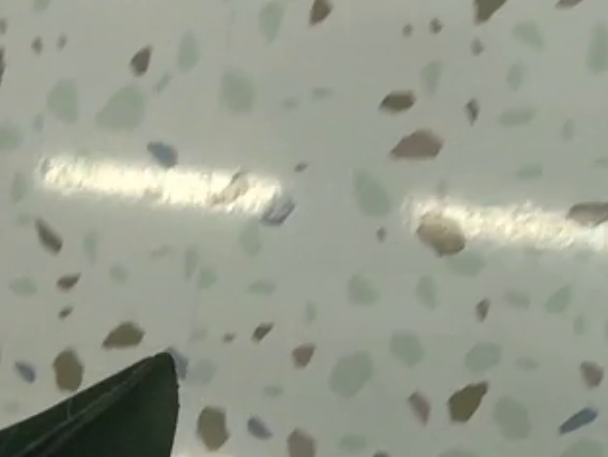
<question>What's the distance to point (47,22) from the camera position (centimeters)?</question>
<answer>Close to 36.4 centimeters.</answer>
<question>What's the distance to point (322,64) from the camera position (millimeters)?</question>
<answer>Roughly 332 millimeters.</answer>
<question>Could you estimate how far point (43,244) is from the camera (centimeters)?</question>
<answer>That's 35.7 centimeters.</answer>
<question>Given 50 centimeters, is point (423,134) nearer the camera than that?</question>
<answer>Yep</answer>
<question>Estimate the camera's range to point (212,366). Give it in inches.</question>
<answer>13.2 inches, roughly.</answer>
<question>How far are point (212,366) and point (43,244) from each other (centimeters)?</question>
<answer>Around 9.5 centimeters.</answer>
